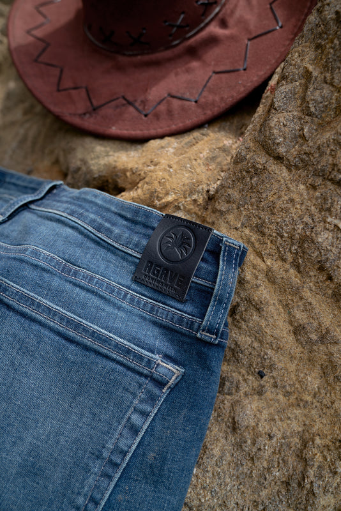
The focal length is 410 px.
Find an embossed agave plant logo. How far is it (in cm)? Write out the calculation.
Position in the image: (177, 244)
Endpoints: (165, 259), (189, 230)
Size in the image = sqrt((189 - 165)^2 + (259 - 230)^2) = 38 px
Real size: about 2.3 cm
Distance from the camera = focal length * real size / size in the image = 410 * 2.3 / 38 = 24.8 cm
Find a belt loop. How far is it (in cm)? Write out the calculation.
Position in the image: (222, 292)
Endpoints: (209, 342), (234, 244)
Size in the image = sqrt((234 - 209)^2 + (342 - 244)^2) = 101 px
Real size: about 6.0 cm
Distance from the camera = focal length * real size / size in the image = 410 * 6.0 / 101 = 24.4 cm
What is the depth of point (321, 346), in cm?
25.5
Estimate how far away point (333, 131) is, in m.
0.241
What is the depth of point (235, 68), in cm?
32.3
